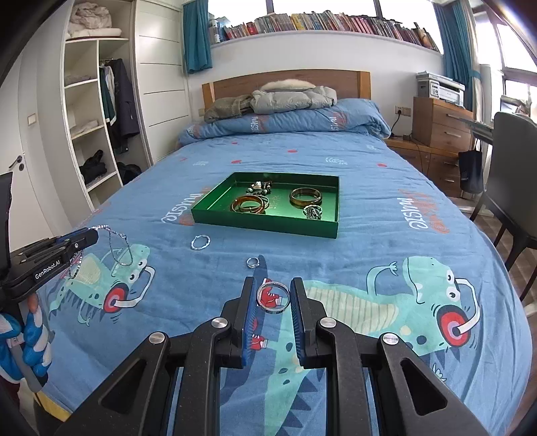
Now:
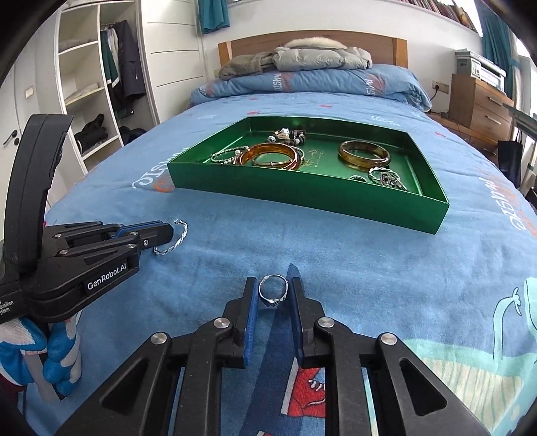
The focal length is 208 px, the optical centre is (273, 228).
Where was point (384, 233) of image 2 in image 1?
[304, 240]
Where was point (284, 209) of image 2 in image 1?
[256, 232]
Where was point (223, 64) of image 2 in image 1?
[207, 107]
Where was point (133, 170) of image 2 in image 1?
[154, 209]
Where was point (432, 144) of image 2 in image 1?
[367, 177]
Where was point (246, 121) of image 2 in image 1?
[233, 176]
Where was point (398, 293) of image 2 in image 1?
[306, 263]
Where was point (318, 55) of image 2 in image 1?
[289, 98]
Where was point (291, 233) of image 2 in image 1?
[259, 243]
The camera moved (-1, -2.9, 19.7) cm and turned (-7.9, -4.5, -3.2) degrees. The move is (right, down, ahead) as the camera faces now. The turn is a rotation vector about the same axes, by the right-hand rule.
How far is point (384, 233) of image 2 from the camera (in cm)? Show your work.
In image 1: (304, 240)
Lens distortion: too large to triangulate
Depth: about 15.3 cm
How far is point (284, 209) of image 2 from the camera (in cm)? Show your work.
In image 1: (256, 232)
Lens distortion: small
Without the rotation = (256, 232) rotated by (7.9, 4.5, 3.2) degrees = (273, 203)
Parallax in x = 273 - 284 = -11 px
Pixels from centre = 273 - 273 = 0 px
Depth = (focal length * move right - pixels from centre * move ahead) / parallax = (208 * (-1) - 0 * 19.7) / (-11) = (-208 - 0) / (-11) = -208 / (-11) = 18.9 cm
